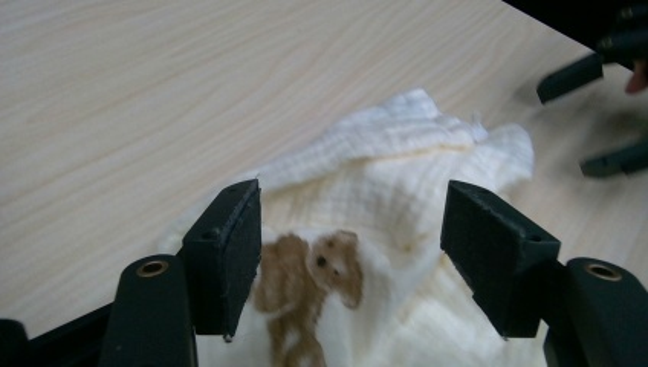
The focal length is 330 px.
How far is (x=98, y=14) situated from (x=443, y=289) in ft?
1.060

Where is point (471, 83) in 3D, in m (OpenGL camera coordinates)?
(0.121, 0.083, -0.273)

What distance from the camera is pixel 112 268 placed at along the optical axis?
0.541 ft

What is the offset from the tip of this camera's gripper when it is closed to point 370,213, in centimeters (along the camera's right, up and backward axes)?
(1.5, -0.8, -6.3)

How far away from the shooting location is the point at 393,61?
27.6 cm

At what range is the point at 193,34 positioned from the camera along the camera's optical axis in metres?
0.264

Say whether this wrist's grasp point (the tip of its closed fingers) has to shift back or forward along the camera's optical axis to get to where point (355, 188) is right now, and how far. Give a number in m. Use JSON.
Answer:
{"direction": "forward", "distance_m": 0.063}

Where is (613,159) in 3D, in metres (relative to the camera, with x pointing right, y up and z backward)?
(0.173, 0.014, -0.197)

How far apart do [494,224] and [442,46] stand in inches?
10.30

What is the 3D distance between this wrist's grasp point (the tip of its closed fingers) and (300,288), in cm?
6.0

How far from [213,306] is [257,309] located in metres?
0.085

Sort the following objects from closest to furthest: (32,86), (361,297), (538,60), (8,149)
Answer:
1. (361,297)
2. (8,149)
3. (32,86)
4. (538,60)

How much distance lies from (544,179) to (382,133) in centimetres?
13.1

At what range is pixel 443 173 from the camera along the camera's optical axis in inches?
6.53

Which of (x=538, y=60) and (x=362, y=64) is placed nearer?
(x=362, y=64)

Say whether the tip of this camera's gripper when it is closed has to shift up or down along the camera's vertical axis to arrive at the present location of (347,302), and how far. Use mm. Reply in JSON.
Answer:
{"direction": "down", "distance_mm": 48}

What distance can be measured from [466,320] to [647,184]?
0.599 feet

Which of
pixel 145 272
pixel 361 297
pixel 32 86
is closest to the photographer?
pixel 145 272

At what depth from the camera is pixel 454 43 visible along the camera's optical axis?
0.983 feet

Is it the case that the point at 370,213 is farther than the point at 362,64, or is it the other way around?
the point at 362,64

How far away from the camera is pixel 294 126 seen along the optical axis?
0.743ft

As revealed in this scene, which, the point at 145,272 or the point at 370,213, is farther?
the point at 370,213

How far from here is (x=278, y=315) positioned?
5.84 inches

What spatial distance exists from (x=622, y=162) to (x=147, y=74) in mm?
313

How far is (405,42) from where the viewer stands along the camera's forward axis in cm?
29.2

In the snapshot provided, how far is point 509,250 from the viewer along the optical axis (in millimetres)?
73

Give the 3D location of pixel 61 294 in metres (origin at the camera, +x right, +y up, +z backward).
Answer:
(-0.125, -0.053, -0.156)
